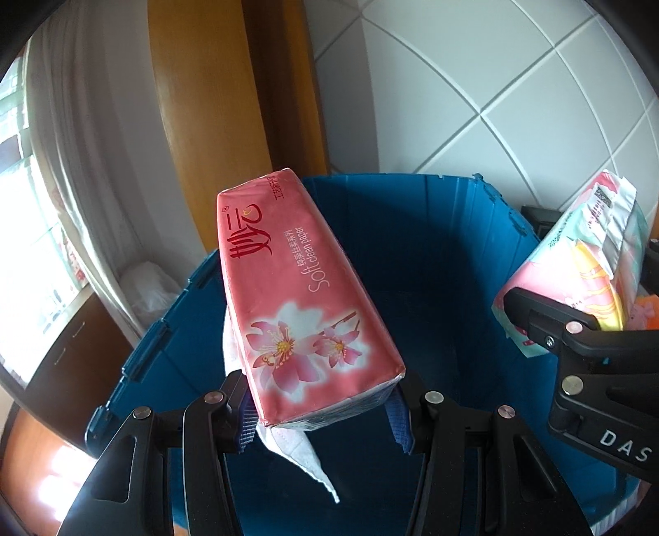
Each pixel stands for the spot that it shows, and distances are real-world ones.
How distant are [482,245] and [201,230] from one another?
2.463ft

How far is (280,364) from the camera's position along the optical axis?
7.3 cm

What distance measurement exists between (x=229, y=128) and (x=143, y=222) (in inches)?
31.21

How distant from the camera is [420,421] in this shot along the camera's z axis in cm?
6.5

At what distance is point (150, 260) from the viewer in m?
1.107

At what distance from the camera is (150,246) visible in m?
1.053

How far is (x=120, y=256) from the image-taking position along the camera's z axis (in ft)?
3.046

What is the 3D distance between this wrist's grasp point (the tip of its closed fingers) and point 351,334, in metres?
0.062

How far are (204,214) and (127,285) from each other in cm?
57.6

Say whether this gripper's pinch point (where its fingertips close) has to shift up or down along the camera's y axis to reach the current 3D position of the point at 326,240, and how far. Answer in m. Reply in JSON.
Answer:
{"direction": "up", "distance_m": 0.050}

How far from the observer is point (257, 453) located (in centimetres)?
30.9

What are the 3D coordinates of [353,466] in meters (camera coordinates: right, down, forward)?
(0.045, 0.296, 0.327)

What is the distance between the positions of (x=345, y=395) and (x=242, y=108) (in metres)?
0.621

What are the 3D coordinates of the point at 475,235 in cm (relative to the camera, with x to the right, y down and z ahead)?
(28.7, -8.9, 41.9)

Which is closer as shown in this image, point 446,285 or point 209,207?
point 446,285

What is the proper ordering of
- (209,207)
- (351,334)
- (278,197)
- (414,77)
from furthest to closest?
(209,207)
(414,77)
(278,197)
(351,334)

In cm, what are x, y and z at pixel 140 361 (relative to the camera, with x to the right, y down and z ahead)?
(-15.5, 6.7, 16.5)

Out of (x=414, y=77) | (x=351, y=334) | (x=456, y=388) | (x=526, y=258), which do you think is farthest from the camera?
(x=414, y=77)

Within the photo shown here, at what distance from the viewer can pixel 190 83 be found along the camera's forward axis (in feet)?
1.391

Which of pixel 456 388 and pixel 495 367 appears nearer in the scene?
pixel 495 367

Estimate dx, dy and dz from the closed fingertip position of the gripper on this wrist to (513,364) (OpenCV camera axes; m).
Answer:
(0.238, 0.069, 0.113)

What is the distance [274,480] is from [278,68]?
83.3 cm

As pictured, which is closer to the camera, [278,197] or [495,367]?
[278,197]

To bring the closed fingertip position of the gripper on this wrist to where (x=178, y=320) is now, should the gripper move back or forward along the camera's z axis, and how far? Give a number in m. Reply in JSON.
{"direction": "forward", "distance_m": 0.079}

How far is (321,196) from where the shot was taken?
52.7 centimetres

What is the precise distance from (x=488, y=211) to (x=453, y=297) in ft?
0.826

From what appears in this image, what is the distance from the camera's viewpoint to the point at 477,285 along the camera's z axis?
1.322 feet
